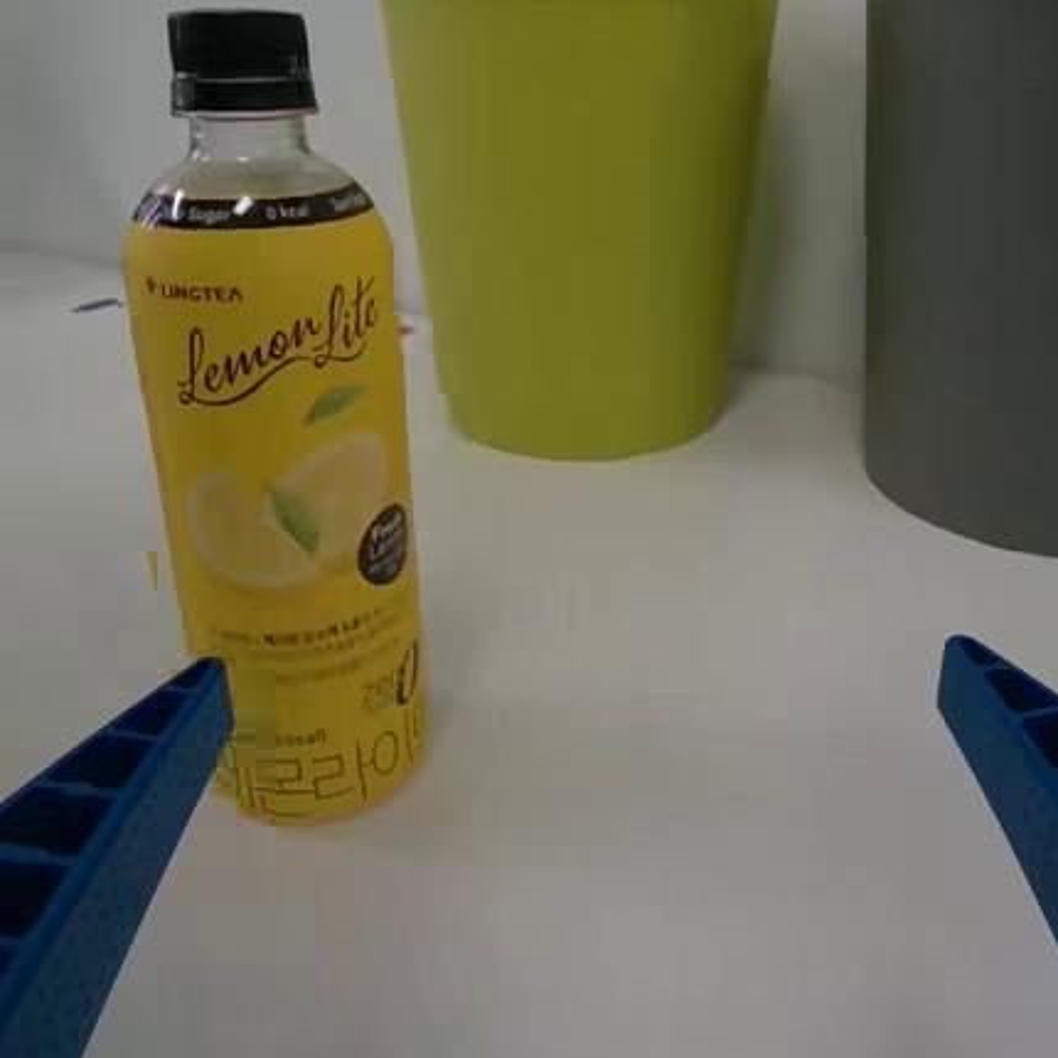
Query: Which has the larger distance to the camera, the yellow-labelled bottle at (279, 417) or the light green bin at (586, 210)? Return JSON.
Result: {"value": "light green bin"}
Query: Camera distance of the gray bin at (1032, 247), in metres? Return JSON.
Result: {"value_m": 0.351}
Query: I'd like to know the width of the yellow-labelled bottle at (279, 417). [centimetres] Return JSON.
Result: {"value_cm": 6.1}
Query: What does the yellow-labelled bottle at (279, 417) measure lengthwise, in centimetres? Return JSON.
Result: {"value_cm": 20.3}
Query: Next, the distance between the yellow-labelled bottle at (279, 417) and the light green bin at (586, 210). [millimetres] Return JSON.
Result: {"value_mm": 242}
